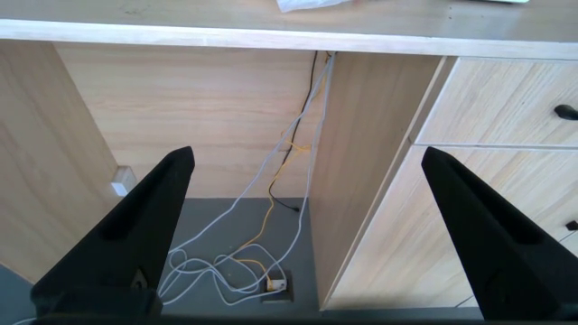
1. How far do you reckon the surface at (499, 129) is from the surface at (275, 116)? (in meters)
0.699 m
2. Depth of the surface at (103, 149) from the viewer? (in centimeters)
102.9 cm
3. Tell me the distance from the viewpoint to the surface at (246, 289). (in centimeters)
108.2 cm
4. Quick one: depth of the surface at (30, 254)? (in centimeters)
74.0 cm
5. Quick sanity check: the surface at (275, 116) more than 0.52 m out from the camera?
yep
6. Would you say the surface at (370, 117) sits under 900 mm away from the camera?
yep
